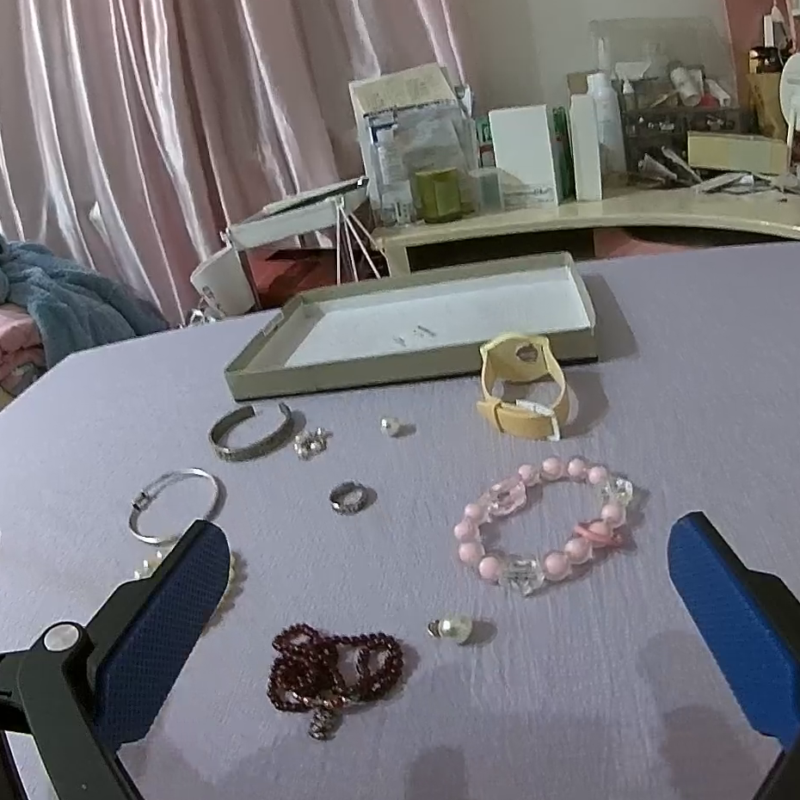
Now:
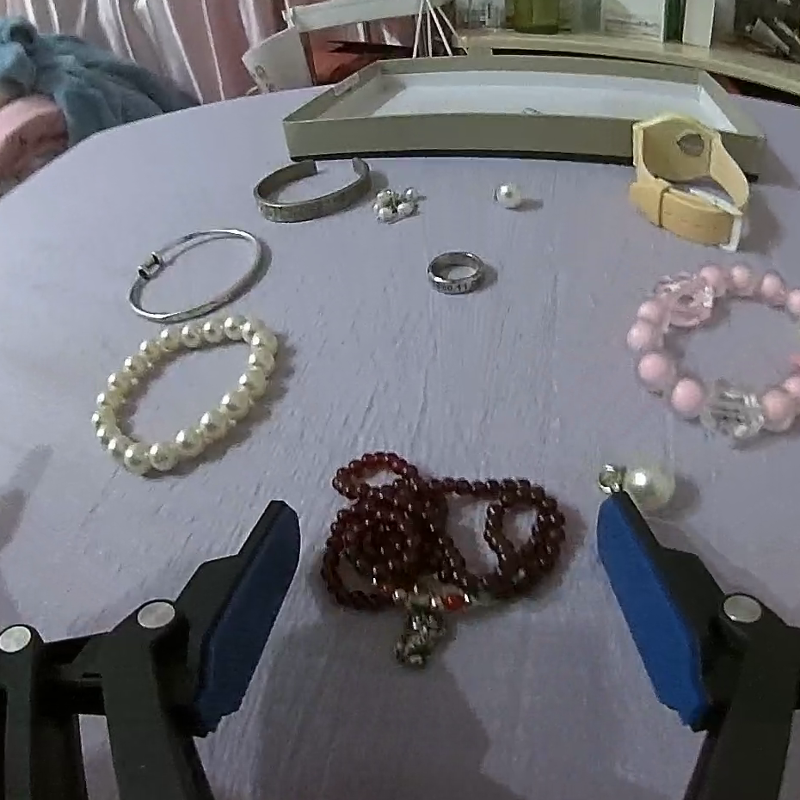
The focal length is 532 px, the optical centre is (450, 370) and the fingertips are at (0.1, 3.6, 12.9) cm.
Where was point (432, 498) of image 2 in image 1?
[328, 647]
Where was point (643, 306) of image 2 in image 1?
[467, 507]
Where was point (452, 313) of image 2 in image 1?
[345, 529]
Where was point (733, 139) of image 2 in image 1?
[566, 337]
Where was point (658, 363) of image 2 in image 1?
[470, 549]
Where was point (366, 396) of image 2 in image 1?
[293, 592]
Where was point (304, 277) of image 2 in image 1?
[250, 507]
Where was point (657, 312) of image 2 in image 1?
[477, 510]
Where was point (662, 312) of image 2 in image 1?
[482, 509]
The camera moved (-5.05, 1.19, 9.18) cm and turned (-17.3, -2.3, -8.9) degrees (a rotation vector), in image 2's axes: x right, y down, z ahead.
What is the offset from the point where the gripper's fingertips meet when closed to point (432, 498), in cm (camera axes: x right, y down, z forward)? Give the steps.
In image 1: (328, 647)
Lens distortion: too large to triangulate
Depth ~ 13.0 cm
Right of the camera = (x - centre x) * depth / focal length = (432 - 450) * 13.0 / 532 = -0.4 cm
Down from the camera = (y - centre y) * depth / focal length = (498 - 370) * 13.0 / 532 = 3.1 cm
From the fingertips = (right, down, depth) - fingertips = (-0.4, 3.1, 13.0) - (0.1, 3.6, 12.9) = (-0.5, -0.5, 0.1) cm
If I closed now, would that point be between the fingertips? yes
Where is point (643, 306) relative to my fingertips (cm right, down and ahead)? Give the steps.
In image 1: (467, 507)
Lens distortion: small
Without the rotation = (467, 507) rotated by (17.3, 2.3, 8.9) degrees = (479, 347)
Disparity in x = 479 - 643 = -164 px
Pixels from centre = 479 - 450 = 29 px
Depth = (focal length * move right - pixels from centre * move ahead) / disparity = (532 * (-5.05) - 29 * 9.18) / (-164) = (-2686.6 - 266.22) / (-164) = -2952.82 / (-164) = 18.0 cm
Right of the camera ~ 6.9 cm
Down from the camera ~ -2.3 cm
From the fingertips = (right, down, depth) - fingertips = (6.9, -2.3, 18.0) - (0.1, 3.6, 12.9) = (6.8, -5.9, 5.1) cm
If I closed now, would that point be between the fingertips? no
